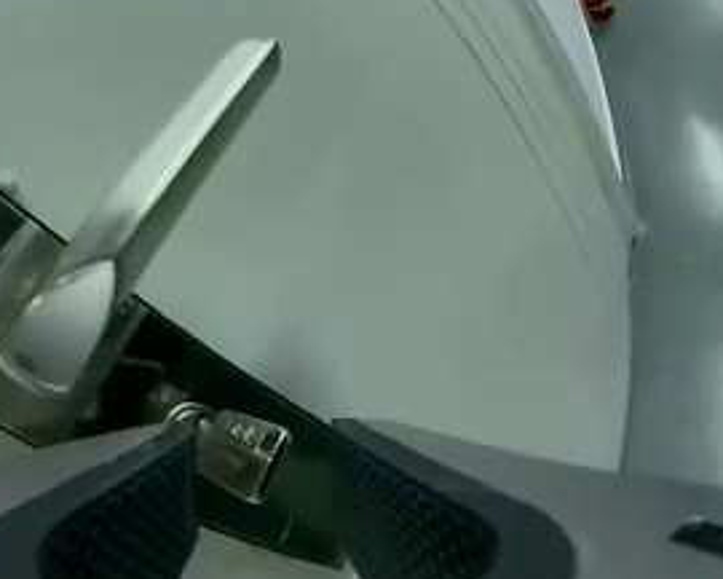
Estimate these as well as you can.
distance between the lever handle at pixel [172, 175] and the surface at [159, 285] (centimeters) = 7.2
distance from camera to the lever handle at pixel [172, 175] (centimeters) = 9.9
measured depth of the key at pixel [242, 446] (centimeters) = 13.0
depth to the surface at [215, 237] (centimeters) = 17.8
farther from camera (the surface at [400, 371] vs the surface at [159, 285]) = surface at [400, 371]
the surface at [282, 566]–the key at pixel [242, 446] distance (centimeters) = 10.5
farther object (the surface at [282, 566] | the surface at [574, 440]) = surface at [574, 440]
